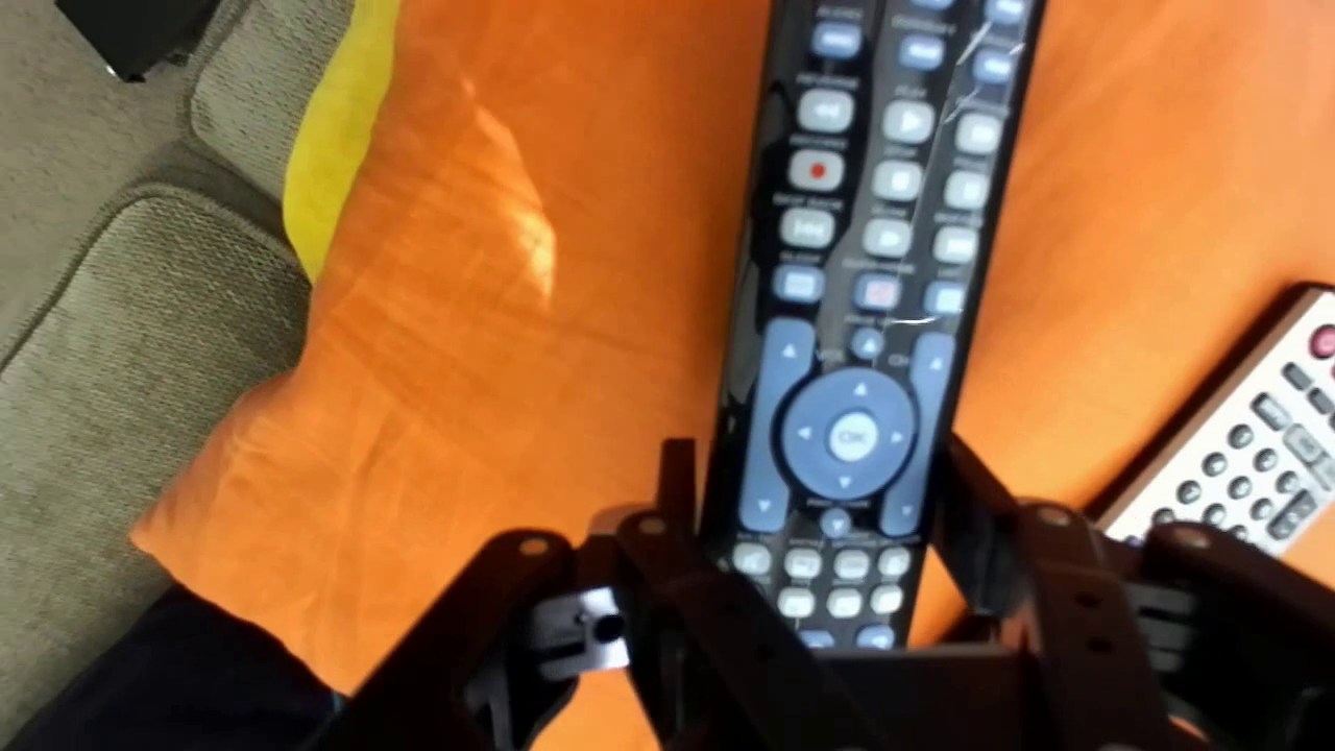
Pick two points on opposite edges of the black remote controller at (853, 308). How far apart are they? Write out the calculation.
Physical span: about 4.5 cm
Endpoints: (737, 285), (971, 333)
Span in pixels = sqrt((971 - 737)^2 + (333 - 285)^2) = 239 px
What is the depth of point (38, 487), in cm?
40.5
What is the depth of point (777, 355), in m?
0.14
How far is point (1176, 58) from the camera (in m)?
0.18
